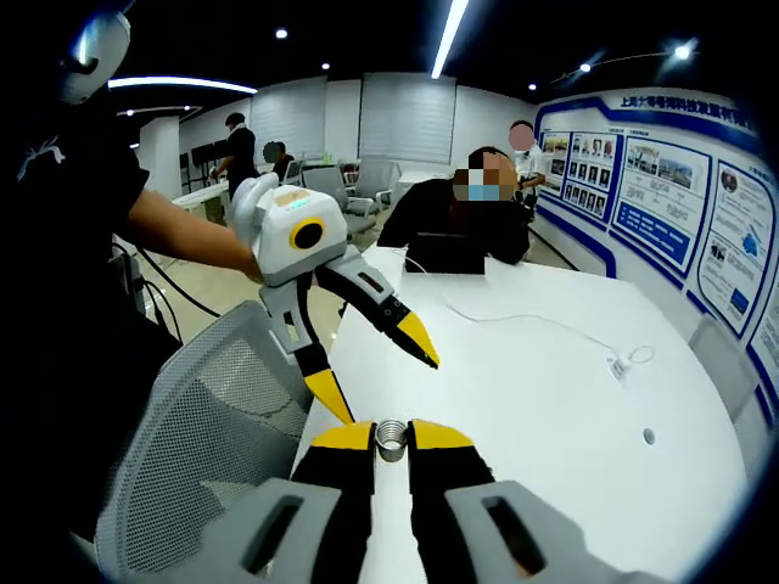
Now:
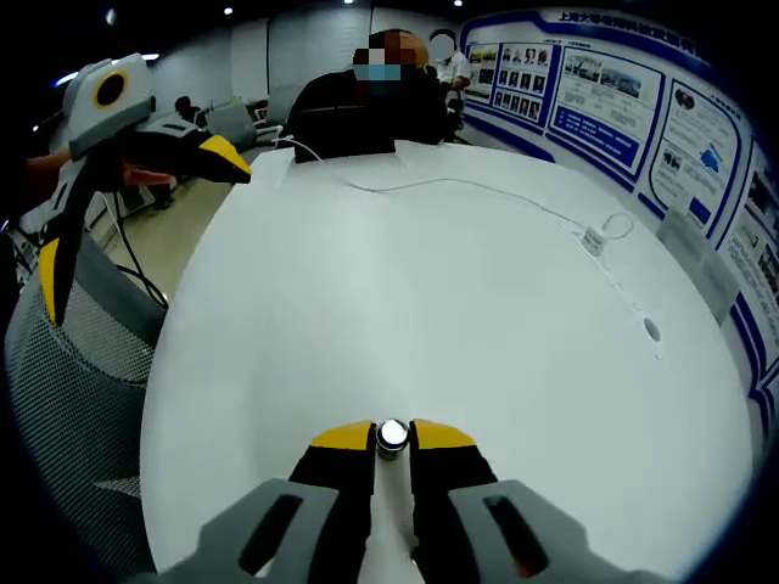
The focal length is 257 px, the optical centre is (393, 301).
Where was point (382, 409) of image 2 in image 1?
hidden
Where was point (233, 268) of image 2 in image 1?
[374, 365]
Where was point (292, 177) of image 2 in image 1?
[405, 285]
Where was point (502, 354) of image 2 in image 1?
[535, 447]
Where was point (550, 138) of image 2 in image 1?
[613, 235]
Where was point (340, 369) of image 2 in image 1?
hidden
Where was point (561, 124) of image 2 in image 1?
[623, 221]
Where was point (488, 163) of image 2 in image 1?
[555, 289]
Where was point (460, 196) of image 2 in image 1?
[530, 329]
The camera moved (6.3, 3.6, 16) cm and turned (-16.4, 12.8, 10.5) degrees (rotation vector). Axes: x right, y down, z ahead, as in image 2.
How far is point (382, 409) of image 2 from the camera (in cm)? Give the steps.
In image 1: hidden, so can't triangulate
Estimated depth ≈ 16.2 cm
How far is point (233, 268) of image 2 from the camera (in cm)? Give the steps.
In image 1: (374, 365)
Lens distortion: too large to triangulate
Estimated depth ≈ 24.1 cm
